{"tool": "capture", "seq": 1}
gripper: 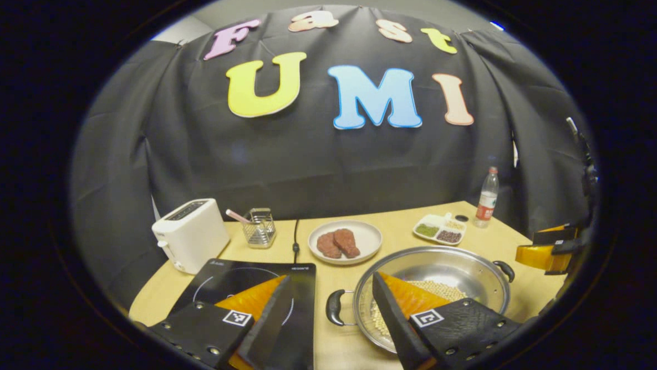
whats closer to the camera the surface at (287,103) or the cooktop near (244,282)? cooktop near (244,282)
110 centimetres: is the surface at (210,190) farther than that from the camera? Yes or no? No.
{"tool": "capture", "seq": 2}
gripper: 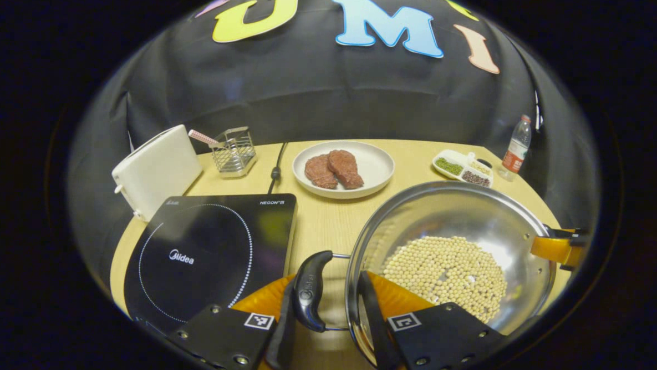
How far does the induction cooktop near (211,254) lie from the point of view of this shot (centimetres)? 16.0
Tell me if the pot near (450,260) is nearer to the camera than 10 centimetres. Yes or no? No.
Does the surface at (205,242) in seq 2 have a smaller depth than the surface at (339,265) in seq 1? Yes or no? Yes.
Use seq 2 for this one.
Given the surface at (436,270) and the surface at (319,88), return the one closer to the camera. surface at (436,270)
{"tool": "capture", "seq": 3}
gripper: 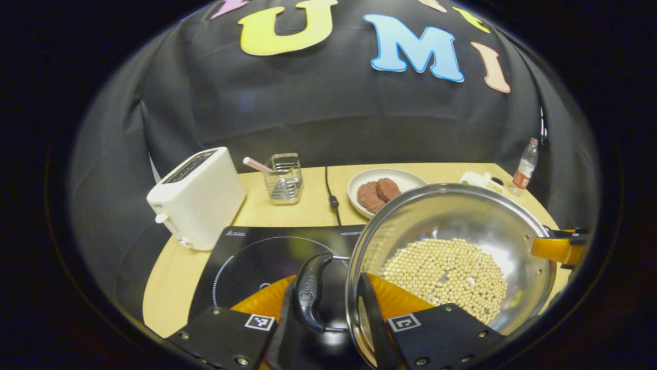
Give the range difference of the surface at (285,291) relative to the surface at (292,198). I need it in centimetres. -33.5
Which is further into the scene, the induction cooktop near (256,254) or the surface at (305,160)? surface at (305,160)
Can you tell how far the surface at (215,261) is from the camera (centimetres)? 23.3
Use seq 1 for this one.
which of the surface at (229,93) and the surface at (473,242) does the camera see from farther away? surface at (229,93)
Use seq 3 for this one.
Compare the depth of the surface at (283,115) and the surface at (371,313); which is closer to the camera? surface at (371,313)
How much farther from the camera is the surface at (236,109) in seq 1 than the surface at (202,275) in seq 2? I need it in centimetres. 45.6
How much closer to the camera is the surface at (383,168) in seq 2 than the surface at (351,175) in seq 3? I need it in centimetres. 17.4
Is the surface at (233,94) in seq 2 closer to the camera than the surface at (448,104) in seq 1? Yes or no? Yes.
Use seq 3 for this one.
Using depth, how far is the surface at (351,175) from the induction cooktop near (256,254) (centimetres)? 39.0
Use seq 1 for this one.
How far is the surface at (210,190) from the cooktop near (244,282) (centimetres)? 55.2
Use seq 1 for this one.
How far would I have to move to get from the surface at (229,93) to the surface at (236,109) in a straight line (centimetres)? 9.8
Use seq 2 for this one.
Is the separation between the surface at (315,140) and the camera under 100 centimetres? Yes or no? Yes.
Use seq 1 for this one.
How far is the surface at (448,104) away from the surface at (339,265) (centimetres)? 87.0
